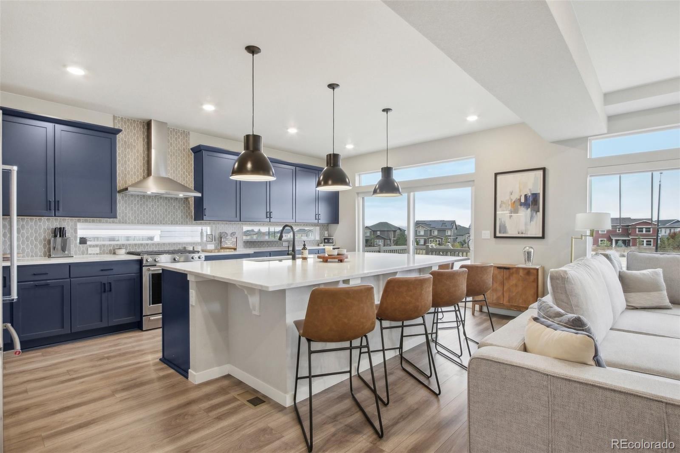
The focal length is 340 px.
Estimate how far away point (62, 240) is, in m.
4.02
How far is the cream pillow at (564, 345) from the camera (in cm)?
138.1
